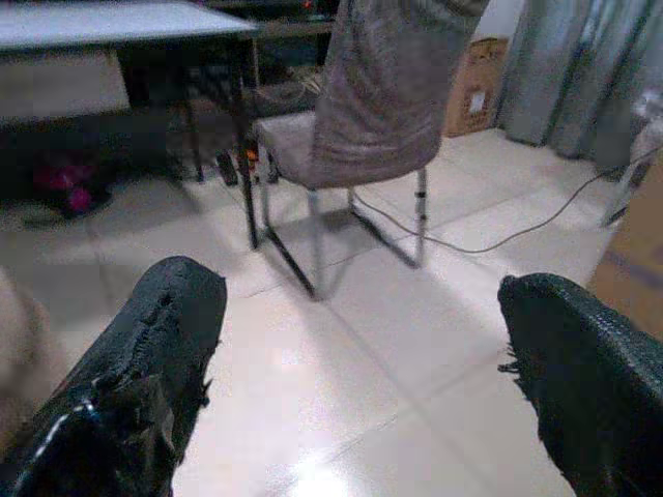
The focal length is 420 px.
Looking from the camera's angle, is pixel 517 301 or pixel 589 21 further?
pixel 589 21

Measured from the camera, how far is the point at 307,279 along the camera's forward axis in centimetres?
125.5

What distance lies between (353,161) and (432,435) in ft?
2.049

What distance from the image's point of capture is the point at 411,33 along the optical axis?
78.6cm

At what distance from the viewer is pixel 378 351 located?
105.8 cm

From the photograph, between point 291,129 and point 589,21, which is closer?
point 291,129

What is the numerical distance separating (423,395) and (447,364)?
11.1cm

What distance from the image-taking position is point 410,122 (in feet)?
3.126

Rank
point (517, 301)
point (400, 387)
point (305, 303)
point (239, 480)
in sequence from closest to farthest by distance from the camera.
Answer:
point (517, 301) → point (239, 480) → point (400, 387) → point (305, 303)

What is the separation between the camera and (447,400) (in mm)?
951

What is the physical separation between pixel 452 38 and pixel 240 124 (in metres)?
0.587

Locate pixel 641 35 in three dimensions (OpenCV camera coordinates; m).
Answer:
(1.181, -0.798, 1.614)

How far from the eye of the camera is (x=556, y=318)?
0.082 metres

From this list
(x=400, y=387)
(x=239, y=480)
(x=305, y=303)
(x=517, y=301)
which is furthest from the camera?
(x=305, y=303)

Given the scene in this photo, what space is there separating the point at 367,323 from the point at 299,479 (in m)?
0.430

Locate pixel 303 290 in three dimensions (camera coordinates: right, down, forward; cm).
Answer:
(-8.7, 13.6, 123.9)

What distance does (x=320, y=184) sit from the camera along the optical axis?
1.008 m

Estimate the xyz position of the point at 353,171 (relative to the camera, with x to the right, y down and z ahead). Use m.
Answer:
(0.050, -0.172, 0.995)

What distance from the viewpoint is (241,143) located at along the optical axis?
3.865 ft

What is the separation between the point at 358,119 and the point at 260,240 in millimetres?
664

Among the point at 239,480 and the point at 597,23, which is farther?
the point at 597,23

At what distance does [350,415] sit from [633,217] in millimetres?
773

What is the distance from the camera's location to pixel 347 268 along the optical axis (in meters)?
1.319
